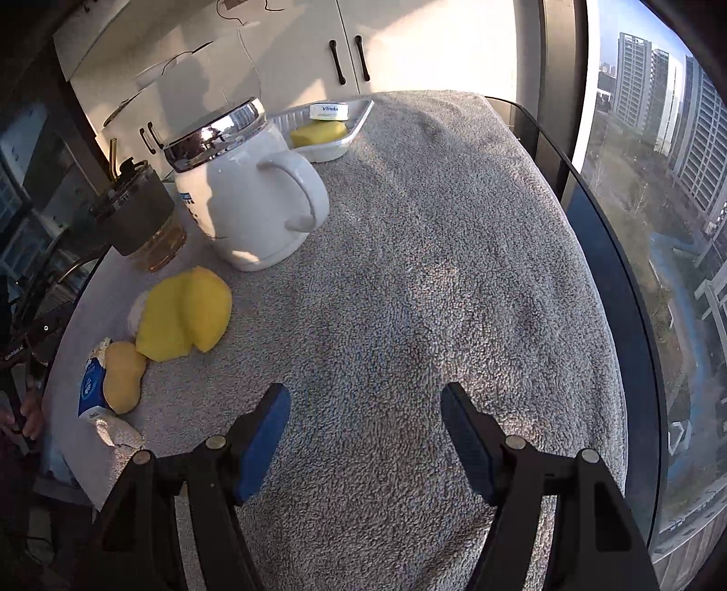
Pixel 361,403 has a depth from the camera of 0.14 m.
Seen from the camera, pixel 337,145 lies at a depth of 0.25 m.
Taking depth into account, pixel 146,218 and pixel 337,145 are 0.21 m apart.
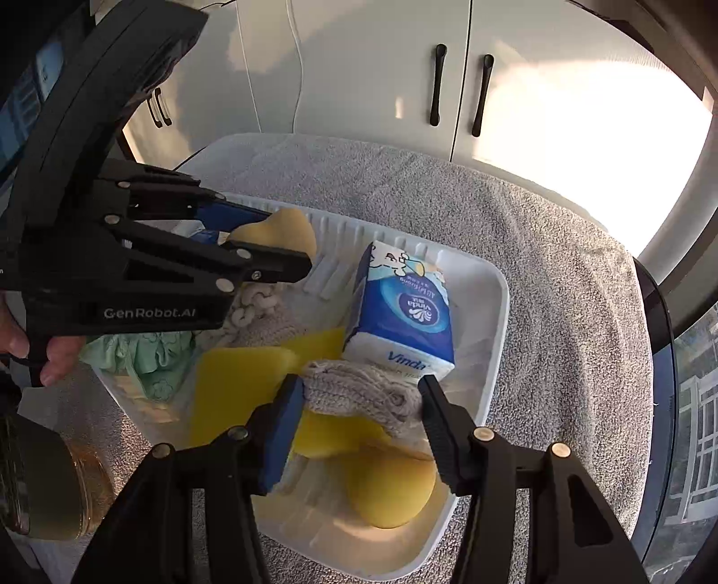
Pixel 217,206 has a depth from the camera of 0.14 m.
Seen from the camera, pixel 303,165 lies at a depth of 0.30 m.
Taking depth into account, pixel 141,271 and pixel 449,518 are 0.16 m apart.
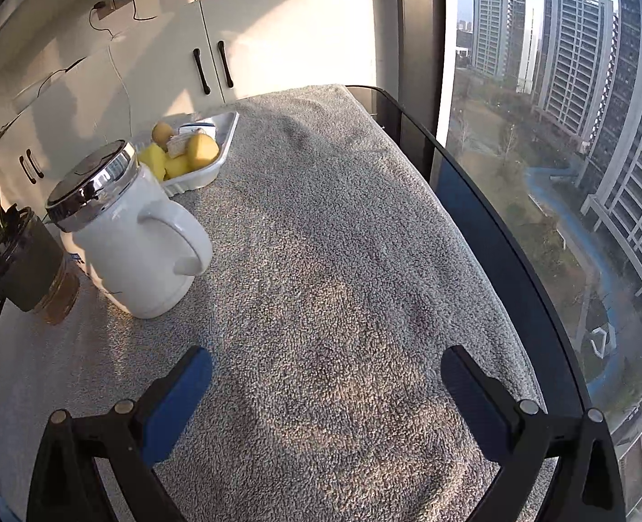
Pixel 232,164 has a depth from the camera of 0.32 m.
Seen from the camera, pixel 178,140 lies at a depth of 0.30 m.
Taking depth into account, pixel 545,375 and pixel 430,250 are 0.13 m apart.
